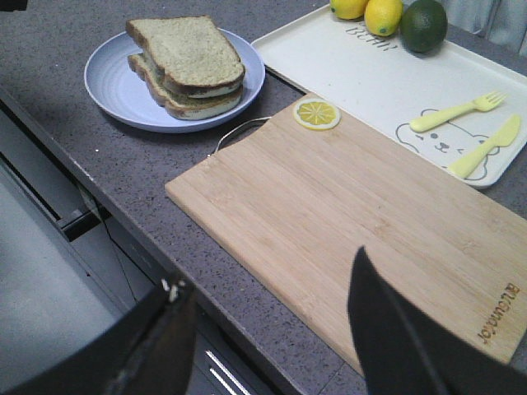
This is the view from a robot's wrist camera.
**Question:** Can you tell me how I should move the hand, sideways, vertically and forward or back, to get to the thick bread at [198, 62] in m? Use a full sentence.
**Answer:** The gripper-frame move from the fingertips to the thick bread at [198, 62] is 0.081 metres left, 0.041 metres up and 0.415 metres forward.

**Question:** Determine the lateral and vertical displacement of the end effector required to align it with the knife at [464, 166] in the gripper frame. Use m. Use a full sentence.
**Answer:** To center the knife at [464, 166] on the tool axis, the gripper moves 0.228 metres right and 0.071 metres down.

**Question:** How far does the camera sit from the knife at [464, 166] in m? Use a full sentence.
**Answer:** The depth of the knife at [464, 166] is 0.470 metres.

